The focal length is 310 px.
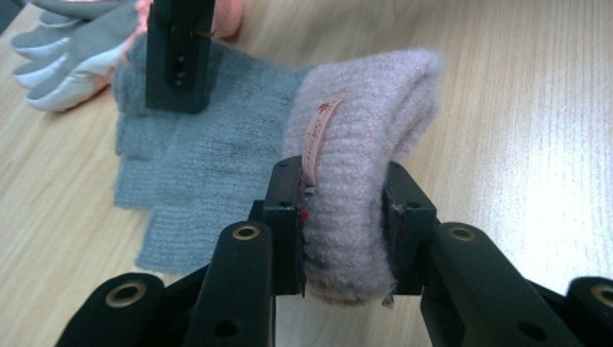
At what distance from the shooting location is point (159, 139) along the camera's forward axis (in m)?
0.15

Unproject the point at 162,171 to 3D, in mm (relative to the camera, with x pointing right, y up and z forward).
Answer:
(-68, 1, 148)

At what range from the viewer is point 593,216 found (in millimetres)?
117

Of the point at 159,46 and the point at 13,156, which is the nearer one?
the point at 159,46

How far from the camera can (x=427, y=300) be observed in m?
0.07

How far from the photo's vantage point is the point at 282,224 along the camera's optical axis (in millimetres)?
76

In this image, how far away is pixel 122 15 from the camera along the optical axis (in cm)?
22.3

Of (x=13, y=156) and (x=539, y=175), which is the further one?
(x=13, y=156)

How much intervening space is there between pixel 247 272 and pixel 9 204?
27.6cm

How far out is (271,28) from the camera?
0.732 feet

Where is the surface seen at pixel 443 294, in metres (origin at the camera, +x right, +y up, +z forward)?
(0.028, -0.024, 0.063)

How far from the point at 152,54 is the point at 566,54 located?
17.9cm

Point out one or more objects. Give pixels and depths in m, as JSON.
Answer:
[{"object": "grey knitted glove", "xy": [195, 145], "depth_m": 0.147}]

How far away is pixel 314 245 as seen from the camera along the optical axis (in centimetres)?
9.3

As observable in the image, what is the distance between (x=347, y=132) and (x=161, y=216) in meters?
0.10

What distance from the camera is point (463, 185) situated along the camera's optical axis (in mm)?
136

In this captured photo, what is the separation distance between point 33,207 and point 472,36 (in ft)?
1.00

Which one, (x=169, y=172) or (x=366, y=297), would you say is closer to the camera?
(x=366, y=297)
